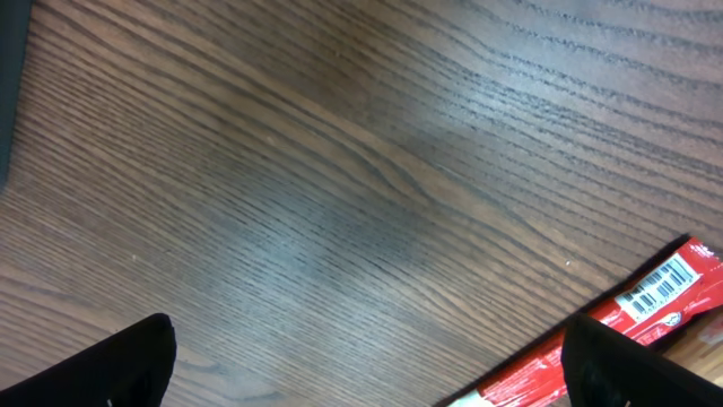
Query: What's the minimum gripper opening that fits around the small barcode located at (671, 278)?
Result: Approximately 1.4 cm.
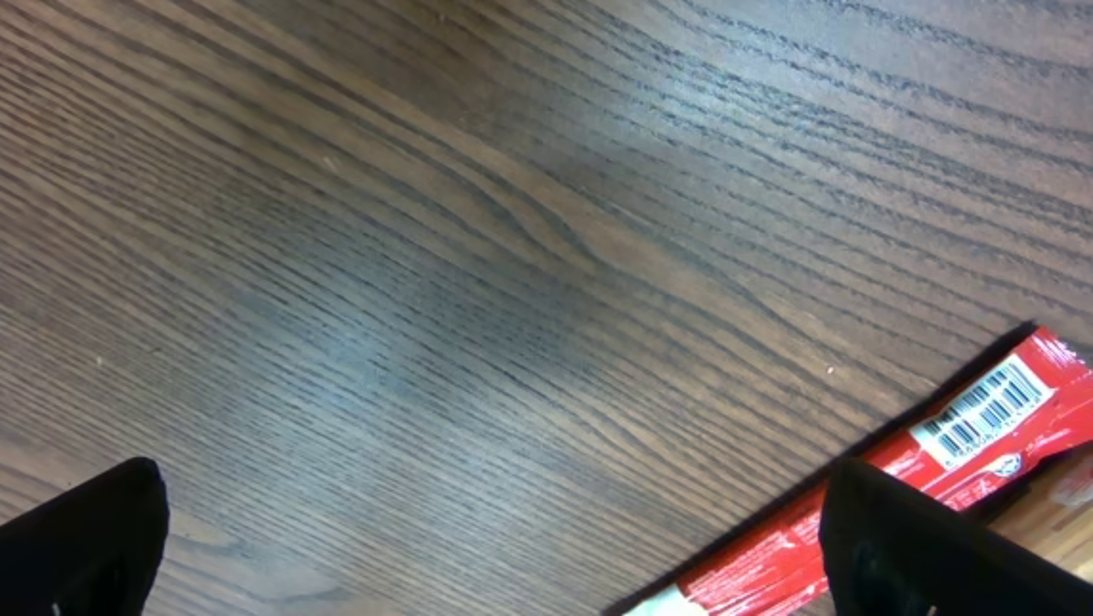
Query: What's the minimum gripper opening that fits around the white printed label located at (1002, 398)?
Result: Approximately 1.5 cm.
